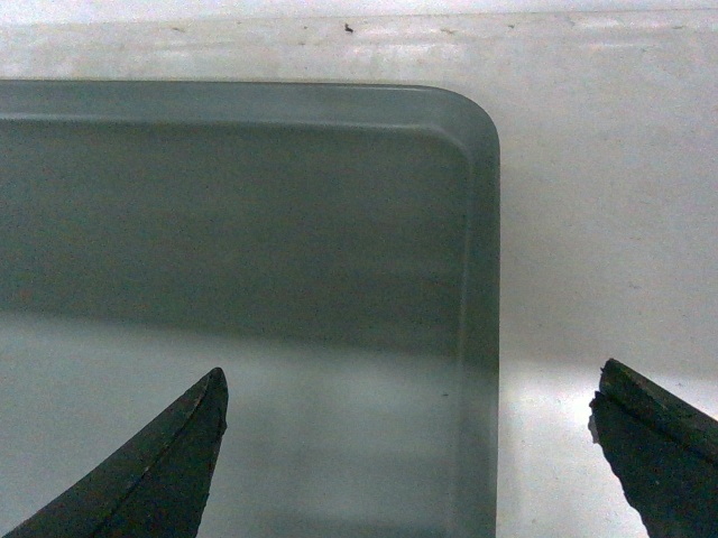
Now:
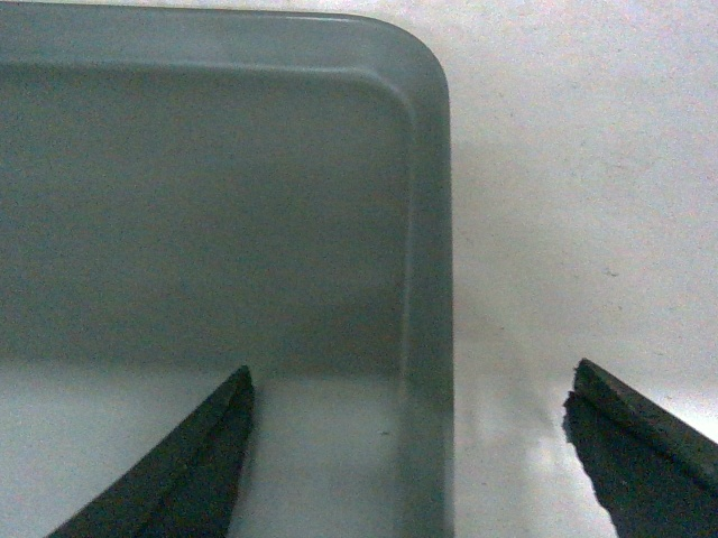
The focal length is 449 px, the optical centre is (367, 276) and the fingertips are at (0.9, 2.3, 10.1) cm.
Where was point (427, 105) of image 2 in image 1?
[482, 154]
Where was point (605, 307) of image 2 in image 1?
[628, 312]
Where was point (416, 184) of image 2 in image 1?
[472, 216]
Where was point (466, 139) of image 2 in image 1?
[512, 179]
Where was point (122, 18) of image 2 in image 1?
[242, 90]
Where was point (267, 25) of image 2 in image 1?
[351, 93]
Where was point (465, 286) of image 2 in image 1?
[509, 292]
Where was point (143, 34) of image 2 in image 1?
[256, 101]
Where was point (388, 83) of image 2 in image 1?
[450, 136]
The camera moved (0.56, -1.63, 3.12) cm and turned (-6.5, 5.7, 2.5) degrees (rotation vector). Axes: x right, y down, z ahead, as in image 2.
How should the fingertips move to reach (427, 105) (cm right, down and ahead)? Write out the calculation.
Same point in image 1: (482, 154)
Lens distortion: small
With the camera's turn undone = (482, 154) rotated by (6.5, -5.7, -2.5) degrees = (432, 96)
Disparity in y = 96 - 105 = -9 px, too small to triangulate
Estimated depth ≈ 13.1 cm
Right of the camera = (x - centre x) × depth / focal length = (427 - 367) × 13.1 / 449 = 1.8 cm
Down from the camera = (y - centre y) × depth / focal length = (105 - 276) × 13.1 / 449 = -5.0 cm
Offset = (right, down, depth) - fingertips = (1.8, -5.0, 13.1) - (0.9, 2.3, 10.1) = (0.9, -7.3, 3.0) cm
Between the fingers? no
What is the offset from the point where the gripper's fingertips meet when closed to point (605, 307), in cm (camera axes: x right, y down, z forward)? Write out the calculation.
Same point in image 1: (628, 312)
Lens distortion: small
With the camera's turn undone = (628, 312) rotated by (6.5, -5.7, -2.5) degrees = (571, 251)
Disparity in y = 251 - 307 = -56 px
Pixels from centre = 251 - 276 = -25 px
Depth = (focal length × move down - pixels from centre × move ahead) / disparity = (449 × (-1.63) - (-25) × 3.12) / (-56) = (-731.87 - (-78)) / (-56) = -653.87 / (-56) = 11.7 cm
Right of the camera = (x - centre x) × depth / focal length = (605 - 367) × 11.7 / 449 = 6.2 cm
Down from the camera = (y - centre y) × depth / focal length = (307 - 276) × 11.7 / 449 = 0.8 cm
Offset = (right, down, depth) - fingertips = (6.2, 0.8, 11.7) - (0.9, 2.3, 10.1) = (5.3, -1.5, 1.6) cm
Between the fingers? no
